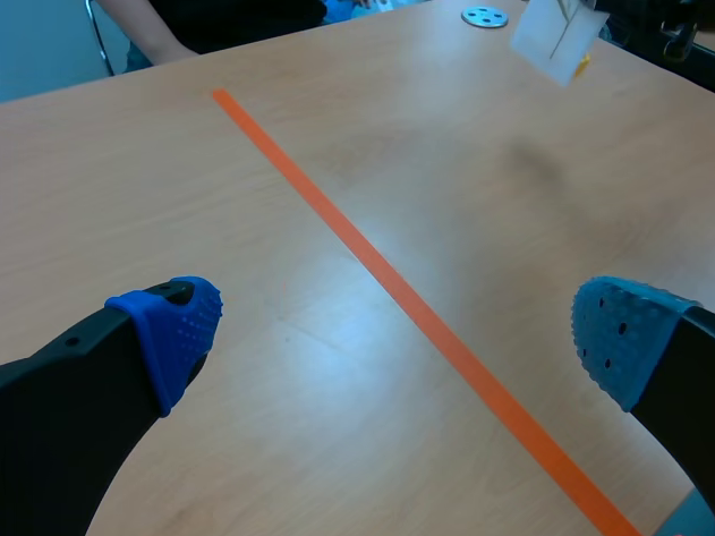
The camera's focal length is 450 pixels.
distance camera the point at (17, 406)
about 61 millimeters
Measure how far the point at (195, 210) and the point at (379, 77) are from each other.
about 315 millimeters
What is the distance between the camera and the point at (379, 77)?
about 588 millimeters
